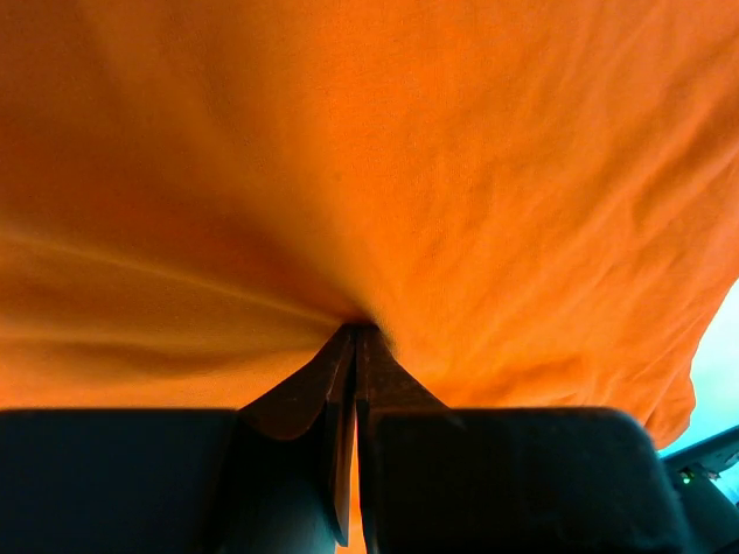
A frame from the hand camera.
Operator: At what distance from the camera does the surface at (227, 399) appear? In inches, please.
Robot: About 5.9 inches.
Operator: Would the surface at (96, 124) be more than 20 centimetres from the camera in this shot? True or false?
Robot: False.
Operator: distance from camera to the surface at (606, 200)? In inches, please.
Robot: About 5.8 inches.
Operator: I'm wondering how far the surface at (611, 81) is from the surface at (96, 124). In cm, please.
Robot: About 12.6 centimetres.
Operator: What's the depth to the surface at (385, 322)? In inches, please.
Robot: About 5.8 inches.
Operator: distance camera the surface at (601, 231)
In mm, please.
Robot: About 156 millimetres.
